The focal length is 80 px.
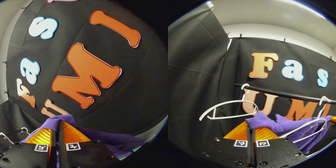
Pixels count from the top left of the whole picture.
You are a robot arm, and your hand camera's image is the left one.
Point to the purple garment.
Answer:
(107, 140)

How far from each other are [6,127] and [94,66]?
3.681ft

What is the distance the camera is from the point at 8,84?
0.614 metres

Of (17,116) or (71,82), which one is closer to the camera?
(71,82)

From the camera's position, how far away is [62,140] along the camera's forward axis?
0.217 ft

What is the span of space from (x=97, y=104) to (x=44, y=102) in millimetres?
429

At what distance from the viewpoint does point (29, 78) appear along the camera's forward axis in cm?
53.3

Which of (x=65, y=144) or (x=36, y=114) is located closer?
(x=65, y=144)

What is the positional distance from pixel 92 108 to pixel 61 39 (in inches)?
21.29

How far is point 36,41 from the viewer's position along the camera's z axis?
0.413 metres

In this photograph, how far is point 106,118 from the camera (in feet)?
1.875

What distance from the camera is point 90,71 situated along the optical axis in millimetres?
442

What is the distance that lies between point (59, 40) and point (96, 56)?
0.237 meters

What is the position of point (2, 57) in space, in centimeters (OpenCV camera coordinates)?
(-91.5, -40.4, 51.7)

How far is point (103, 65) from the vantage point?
421 millimetres

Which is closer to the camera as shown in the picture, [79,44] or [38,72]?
[79,44]

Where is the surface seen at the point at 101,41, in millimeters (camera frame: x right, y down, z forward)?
(117, -253, 367)

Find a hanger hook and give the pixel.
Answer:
(24, 130)

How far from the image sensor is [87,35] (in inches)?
14.39
